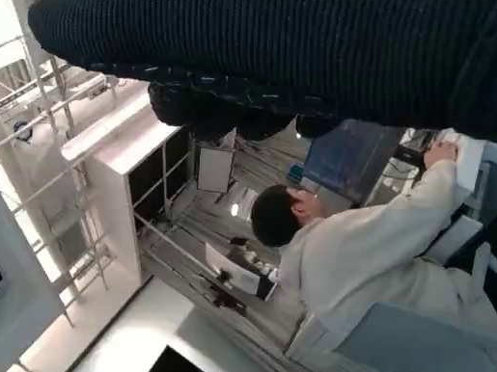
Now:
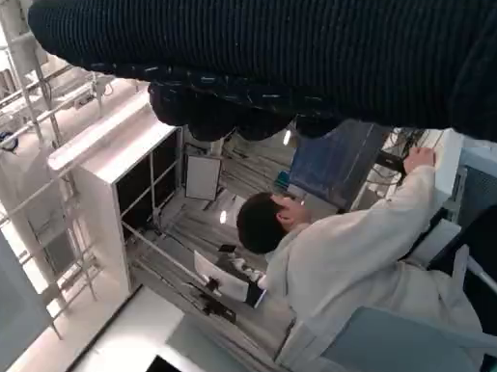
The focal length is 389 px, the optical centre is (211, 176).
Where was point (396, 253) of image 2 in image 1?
[413, 250]
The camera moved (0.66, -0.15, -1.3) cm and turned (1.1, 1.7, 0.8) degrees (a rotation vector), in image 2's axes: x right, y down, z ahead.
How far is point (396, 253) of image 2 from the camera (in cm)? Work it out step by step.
Same point in image 1: (413, 250)
Lens distortion: small
Corrected for the turn = (413, 250) rotated by (-1.1, -1.7, -0.8) degrees = (400, 254)
Disparity in x = 400 - 396 = 4 px, too small to triangulate
Depth: about 95.6 cm
